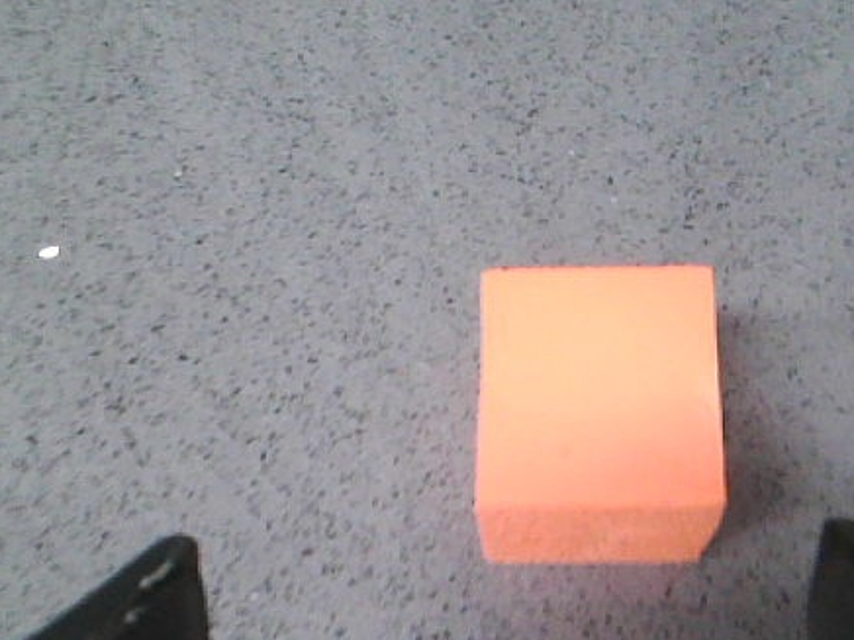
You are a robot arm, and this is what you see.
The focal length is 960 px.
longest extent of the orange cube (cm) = 8.1
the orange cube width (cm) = 5.7
